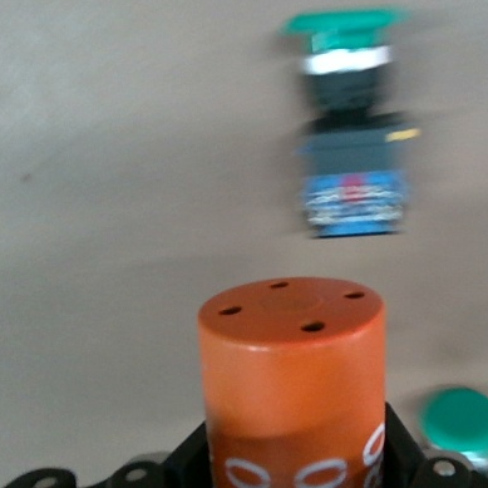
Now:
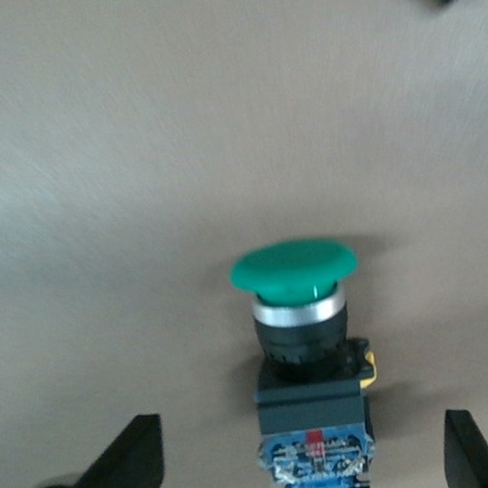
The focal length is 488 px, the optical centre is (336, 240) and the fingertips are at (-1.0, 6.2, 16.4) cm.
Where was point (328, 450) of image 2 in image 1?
[365, 195]
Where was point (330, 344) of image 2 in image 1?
[374, 93]
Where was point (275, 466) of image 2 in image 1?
[315, 206]
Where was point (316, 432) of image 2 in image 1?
[356, 176]
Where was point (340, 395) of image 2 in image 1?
[381, 144]
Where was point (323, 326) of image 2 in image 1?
[368, 74]
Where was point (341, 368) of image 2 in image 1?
[385, 119]
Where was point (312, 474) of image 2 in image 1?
[350, 217]
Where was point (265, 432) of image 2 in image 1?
[307, 174]
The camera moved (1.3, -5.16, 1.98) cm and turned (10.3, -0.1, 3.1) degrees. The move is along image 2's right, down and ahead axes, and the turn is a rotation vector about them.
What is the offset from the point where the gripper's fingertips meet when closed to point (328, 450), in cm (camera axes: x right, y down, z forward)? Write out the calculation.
Match in image 1: (365, 195)
Lens distortion: small
With the camera's turn undone = (365, 195) rotated by (-10.3, 0.1, -3.1) degrees = (366, 281)
Shift in y = 281 - 450 = -169 px
Pixels from centre = 281 - 240 = 41 px
Depth = (focal length * move down - pixels from centre * move ahead) / shift = (488 * (-5.16) - 41 * 1.98) / (-169) = (-2518.08 - 81.18) / (-169) = -2599.26 / (-169) = 15.4 cm
Right of the camera = (x - centre x) * depth / focal length = (328 - 336) * 15.4 / 488 = -0.3 cm
Down from the camera = (y - centre y) * depth / focal length = (450 - 240) * 15.4 / 488 = 6.6 cm
Offset = (right, down, depth) - fingertips = (-0.3, 6.6, 15.4) - (-1.0, 6.2, 16.4) = (0.7, 0.4, -1.0) cm
Is that point where the fingertips would close? yes
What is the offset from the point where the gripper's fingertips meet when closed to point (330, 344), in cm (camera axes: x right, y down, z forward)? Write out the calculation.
Match in image 1: (374, 93)
Lens distortion: small
With the camera's turn undone = (374, 93) rotated by (-10.3, 0.1, -3.1) degrees = (368, 183)
Shift in y = 183 - 344 = -161 px
Pixels from centre = 183 - 240 = -57 px
Depth = (focal length * move down - pixels from centre * move ahead) / shift = (488 * (-5.16) - (-57) * 1.98) / (-161) = (-2518.08 - (-112.86)) / (-161) = -2405.22 / (-161) = 14.9 cm
Right of the camera = (x - centre x) * depth / focal length = (330 - 336) * 14.9 / 488 = -0.2 cm
Down from the camera = (y - centre y) * depth / focal length = (344 - 240) * 14.9 / 488 = 3.2 cm
Offset = (right, down, depth) - fingertips = (-0.2, 3.2, 14.9) - (-1.0, 6.2, 16.4) = (0.8, -3.0, -1.5) cm
Is that point where the fingertips would close? no
